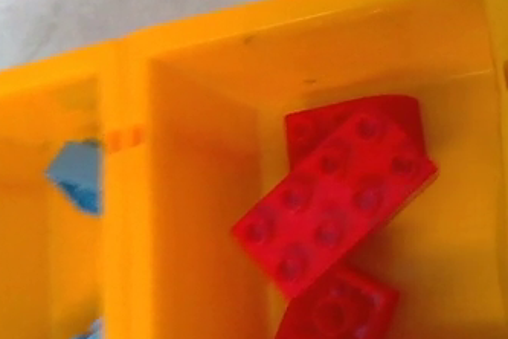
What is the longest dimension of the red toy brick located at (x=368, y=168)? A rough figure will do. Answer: 6 centimeters.
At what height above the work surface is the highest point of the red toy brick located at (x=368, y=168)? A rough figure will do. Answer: 5 centimeters.
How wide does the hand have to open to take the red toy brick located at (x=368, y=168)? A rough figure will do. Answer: 3 centimeters.
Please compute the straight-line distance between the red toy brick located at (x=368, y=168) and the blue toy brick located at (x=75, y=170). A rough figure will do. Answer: 13 centimeters.
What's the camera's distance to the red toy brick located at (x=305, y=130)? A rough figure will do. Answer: 22 centimeters.
